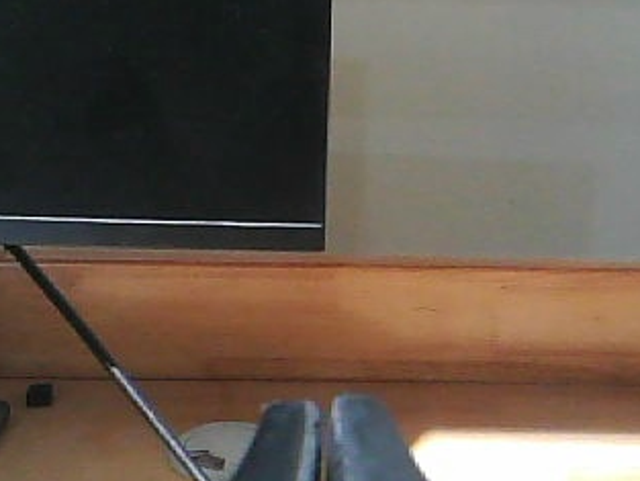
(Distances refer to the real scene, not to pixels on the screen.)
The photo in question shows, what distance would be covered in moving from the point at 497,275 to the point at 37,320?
298mm

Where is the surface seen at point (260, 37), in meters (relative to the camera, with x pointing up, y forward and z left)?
(0.086, 0.426, 0.025)

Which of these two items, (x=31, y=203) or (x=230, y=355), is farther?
(x=230, y=355)

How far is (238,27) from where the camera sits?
0.425 m

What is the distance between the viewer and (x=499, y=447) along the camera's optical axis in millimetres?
608

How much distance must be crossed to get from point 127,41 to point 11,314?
287 millimetres

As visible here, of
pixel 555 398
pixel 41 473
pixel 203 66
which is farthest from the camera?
pixel 555 398

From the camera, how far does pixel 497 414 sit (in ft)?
2.110

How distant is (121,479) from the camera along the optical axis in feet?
1.832

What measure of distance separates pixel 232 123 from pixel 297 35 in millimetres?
47

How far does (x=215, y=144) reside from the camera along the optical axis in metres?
0.438

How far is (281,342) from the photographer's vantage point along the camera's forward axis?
667 mm

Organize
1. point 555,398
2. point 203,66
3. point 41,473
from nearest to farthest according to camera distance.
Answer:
point 203,66 → point 41,473 → point 555,398

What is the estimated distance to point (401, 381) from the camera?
2.233 feet

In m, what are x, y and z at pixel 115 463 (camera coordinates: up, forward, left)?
(-0.125, 0.573, 0.115)

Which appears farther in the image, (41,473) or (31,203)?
(41,473)

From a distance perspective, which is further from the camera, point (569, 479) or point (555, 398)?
point (555, 398)

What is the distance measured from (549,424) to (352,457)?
0.560m

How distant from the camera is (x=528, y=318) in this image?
2.198 ft

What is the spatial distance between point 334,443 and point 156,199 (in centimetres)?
34.9

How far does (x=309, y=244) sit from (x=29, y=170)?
126mm

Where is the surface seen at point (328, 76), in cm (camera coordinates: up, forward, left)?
(7.0, 43.2, -0.3)

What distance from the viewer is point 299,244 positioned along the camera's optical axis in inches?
17.74
